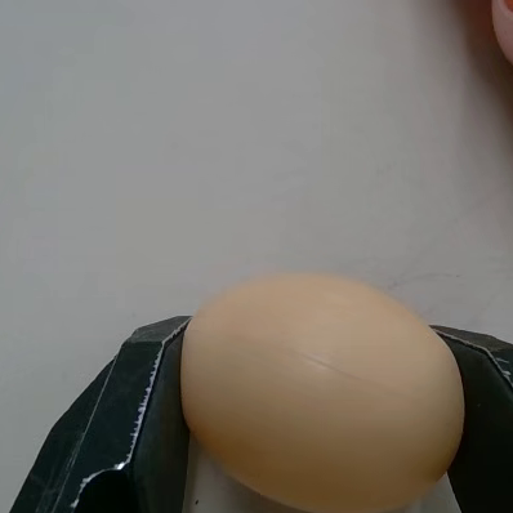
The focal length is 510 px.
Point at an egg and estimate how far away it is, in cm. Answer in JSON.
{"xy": [321, 389], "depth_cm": 7.1}
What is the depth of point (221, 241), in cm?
11.7
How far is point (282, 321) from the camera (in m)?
0.075
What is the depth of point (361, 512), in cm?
7.7
